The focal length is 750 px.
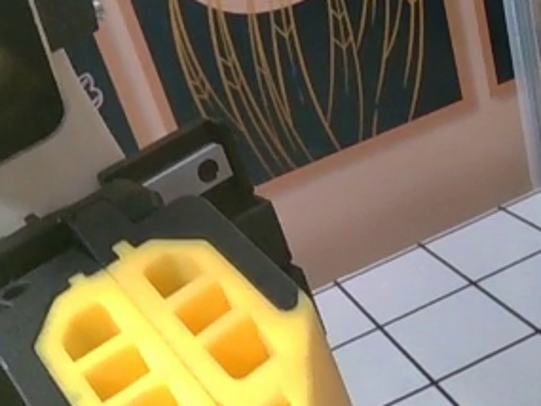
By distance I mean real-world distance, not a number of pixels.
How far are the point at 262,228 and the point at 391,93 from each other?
642mm

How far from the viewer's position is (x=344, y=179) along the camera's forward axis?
819mm

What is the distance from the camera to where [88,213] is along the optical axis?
0.521 ft

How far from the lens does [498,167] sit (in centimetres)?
87.9

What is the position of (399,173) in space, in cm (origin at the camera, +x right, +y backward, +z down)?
(14.2, -83.8, -3.2)

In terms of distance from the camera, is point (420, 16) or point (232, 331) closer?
point (232, 331)

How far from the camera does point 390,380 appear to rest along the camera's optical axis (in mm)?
622

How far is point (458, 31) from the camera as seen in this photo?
812mm

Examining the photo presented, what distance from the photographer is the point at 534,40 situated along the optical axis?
2.694 ft

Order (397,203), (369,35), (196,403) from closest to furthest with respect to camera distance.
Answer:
(196,403), (369,35), (397,203)

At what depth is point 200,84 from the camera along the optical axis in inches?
29.17

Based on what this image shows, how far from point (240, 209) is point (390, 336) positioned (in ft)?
1.672

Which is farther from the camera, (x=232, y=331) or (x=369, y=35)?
(x=369, y=35)

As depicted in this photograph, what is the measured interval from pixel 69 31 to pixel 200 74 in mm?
594

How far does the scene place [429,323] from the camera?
2.215ft

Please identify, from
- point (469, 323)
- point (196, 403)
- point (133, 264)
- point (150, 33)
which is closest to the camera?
point (196, 403)

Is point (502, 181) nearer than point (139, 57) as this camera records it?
No

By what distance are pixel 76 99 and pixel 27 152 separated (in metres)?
0.016

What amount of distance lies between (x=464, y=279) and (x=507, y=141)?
0.743 ft

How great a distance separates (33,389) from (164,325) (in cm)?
2.5

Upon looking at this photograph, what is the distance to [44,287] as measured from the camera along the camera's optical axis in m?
0.145

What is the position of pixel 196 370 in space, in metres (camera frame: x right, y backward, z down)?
(-0.012, -0.124, 0.028)

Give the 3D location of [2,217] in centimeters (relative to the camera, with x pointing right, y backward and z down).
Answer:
(-5.9, -16.5, 0.3)
